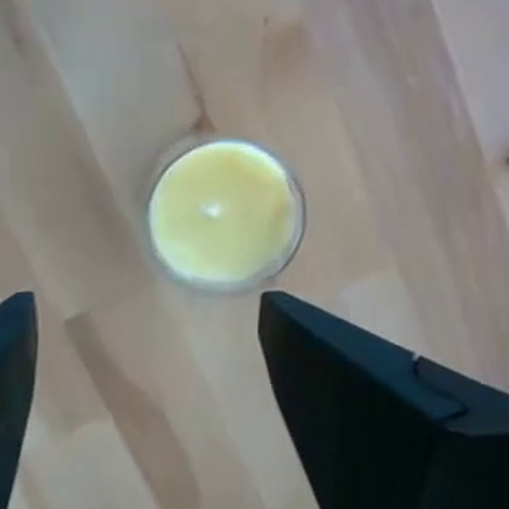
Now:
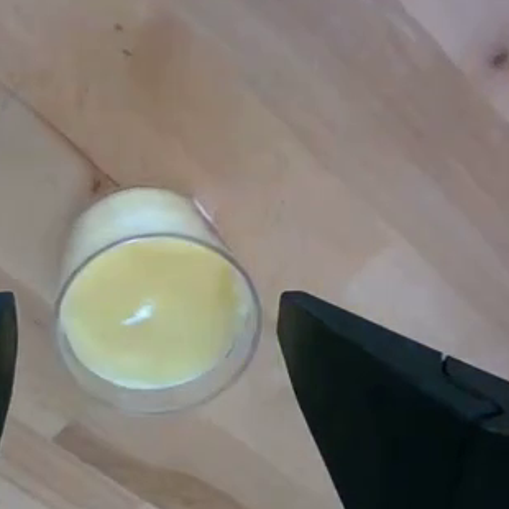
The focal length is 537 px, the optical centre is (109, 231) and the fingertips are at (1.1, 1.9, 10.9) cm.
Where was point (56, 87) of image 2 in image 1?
[204, 44]
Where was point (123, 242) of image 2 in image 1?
[225, 149]
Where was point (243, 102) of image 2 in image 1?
[328, 111]
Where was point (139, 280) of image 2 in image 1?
[218, 183]
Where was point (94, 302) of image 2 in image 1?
[178, 188]
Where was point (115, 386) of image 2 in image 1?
[164, 261]
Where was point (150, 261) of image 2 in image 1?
[232, 172]
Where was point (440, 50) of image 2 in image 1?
[474, 132]
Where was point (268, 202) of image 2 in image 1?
[314, 194]
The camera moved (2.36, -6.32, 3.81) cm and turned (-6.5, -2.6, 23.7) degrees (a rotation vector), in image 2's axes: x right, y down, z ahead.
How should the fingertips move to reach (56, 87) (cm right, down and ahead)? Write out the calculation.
Match in image 1: (204, 44)
Lens distortion: small
With the camera's turn undone = (204, 44) rotated by (6.5, 2.6, -23.7) degrees = (133, -57)
Shift in y = -57 − 87 = -144 px
Pixels from centre = -57 − 231 = -288 px
Depth = (focal length × move down − pixels from centre × move ahead) ÷ shift = (537 × (-6.32) − (-288) × 3.81) ÷ (-144) = (-3393.84 − (-1097.28)) ÷ (-144) = -2296.56 ÷ (-144) = 15.9 cm
Right of the camera = (x − centre x) × depth ÷ focal length = (56 − 109) × 15.9 ÷ 537 = -1.6 cm
Down from the camera = (y − centre y) × depth ÷ focal length = (87 − 231) × 15.9 ÷ 537 = -4.3 cm
From the fingertips = (right, down, depth) − fingertips = (-1.6, -4.3, 15.9) − (1.1, 1.9, 10.9) = (-2.7, -6.2, 5.0) cm
Between the fingers? no
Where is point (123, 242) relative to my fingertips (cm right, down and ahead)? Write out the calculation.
Match in image 1: (225, 149)
Lens distortion: small
With the camera's turn undone = (225, 149) rotated by (6.5, 2.6, -23.7) degrees = (196, 39)
Shift in y = 39 − 242 = -203 px
Pixels from centre = 39 − 231 = -192 px
Depth = (focal length × move down − pixels from centre × move ahead) ÷ shift = (537 × (-6.32) − (-192) × 3.81) ÷ (-203) = (-3393.84 − (-731.52)) ÷ (-203) = -2662.32 ÷ (-203) = 13.1 cm
Right of the camera = (x − centre x) × depth ÷ focal length = (123 − 109) × 13.1 ÷ 537 = 0.3 cm
Down from the camera = (y − centre y) × depth ÷ focal length = (242 − 231) × 13.1 ÷ 537 = 0.3 cm
From the fingertips = (right, down, depth) − fingertips = (0.3, 0.3, 13.1) − (1.1, 1.9, 10.9) = (-0.8, -1.6, 2.2) cm
Between the fingers? no
